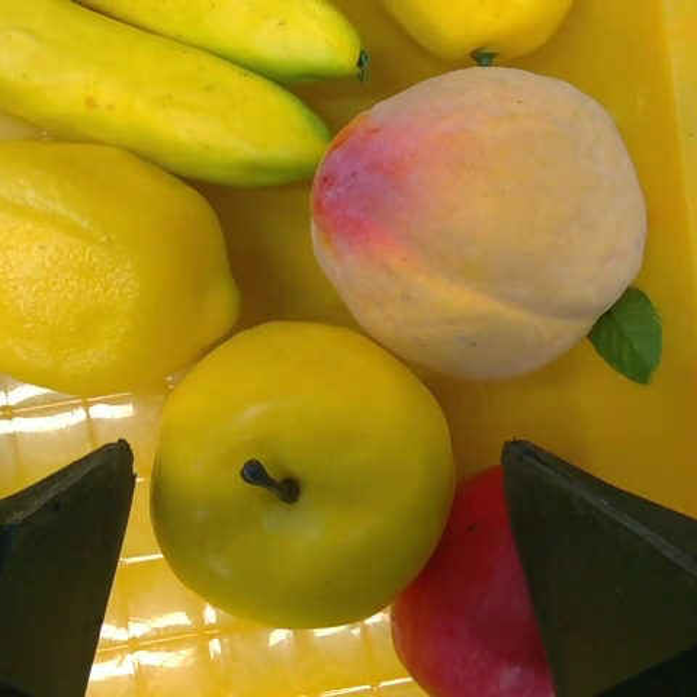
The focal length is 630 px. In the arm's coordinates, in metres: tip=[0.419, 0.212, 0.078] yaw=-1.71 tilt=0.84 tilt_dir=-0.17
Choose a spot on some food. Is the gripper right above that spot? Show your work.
Food: pixel (302, 478)
Where the gripper would land: (317, 468)
Gap right in the image ≈ -0.003 m
Gap up in the image ≈ 0.000 m
Image right, in the arm's axes = (cos(yaw), sin(yaw)) = (cos(-1.71), sin(-1.71)) = (-0.139, -0.990)
Image up, in the arm's axes = (-sin(yaw), cos(yaw)) = (0.990, -0.139)
Move = gap right × image right + gap up × image up = -0.003 × (-0.139, -0.990) + 0.000 × (0.990, -0.139) = (0.000, 0.003) m
Target = tip + move = (0.419, 0.212) + (0.000, 0.003) = (0.419, 0.215) m
Length of the move = √(0.000² + 0.003²) = 0.003 m
Lined up (within 0.02 m)? 0.003 < 0.02, so yes
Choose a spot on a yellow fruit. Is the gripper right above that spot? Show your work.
Yellow fruit: pixel (63, 260)
Where the gripper would land: (317, 468)
Gap right in the image ≈ -0.056 m
Gap up in the image ≈ 0.048 m
Image right, in the arm's axes = (cos(yaw), sin(yaw)) = (cos(-1.71), sin(-1.71)) = (-0.139, -0.990)
Image up, in the arm's axes = (-sin(yaw), cos(yaw)) = (0.990, -0.139)
Move = gap right × image right + gap up × image up = -0.056 × (-0.139, -0.990) + 0.048 × (0.990, -0.139) = (0.055, 0.049) m
Target = tip + move = (0.419, 0.212) + (0.055, 0.049) = (0.474, 0.261) m
Length of the move = √(0.055² + 0.049²) = 0.074 m
Lined up (within 0.02 m)? 0.074 ≥ 0.02, so no
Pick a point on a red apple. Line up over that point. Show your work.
Red apple: pixel (465, 635)
Where the gripper would land: (317, 468)
Gap right in the image ≈ 0.033 m
Gap up in the image ≈ -0.037 m
Image right, in the arm's axes = (cos(yaw), sin(yaw)) = (cos(-1.71), sin(-1.71)) = (-0.139, -0.990)
Image up, in the arm's axes = (-sin(yaw), cos(yaw)) = (0.990, -0.139)
Move = gap right × image right + gap up × image up = 0.033 × (-0.139, -0.990) + (-0.037) × (0.990, -0.139) = (-0.041, -0.028) m
Target = tip + move = (0.419, 0.212) + (-0.041, -0.028) = (0.378, 0.184) m
Length of the move = √((-0.041)² + (-0.028)²) = 0.050 m
Lined up before the move (within 0.02 m)? 0.050 ≥ 0.02, so no
